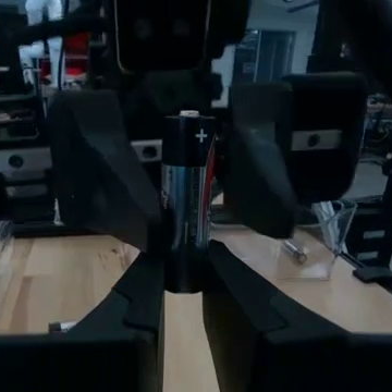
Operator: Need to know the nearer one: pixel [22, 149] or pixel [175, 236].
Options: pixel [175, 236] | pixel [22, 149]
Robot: pixel [175, 236]
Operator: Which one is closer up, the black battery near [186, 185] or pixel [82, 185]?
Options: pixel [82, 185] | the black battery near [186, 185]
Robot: the black battery near [186, 185]
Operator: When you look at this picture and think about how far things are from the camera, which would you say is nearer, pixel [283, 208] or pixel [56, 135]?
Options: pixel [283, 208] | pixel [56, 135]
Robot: pixel [283, 208]
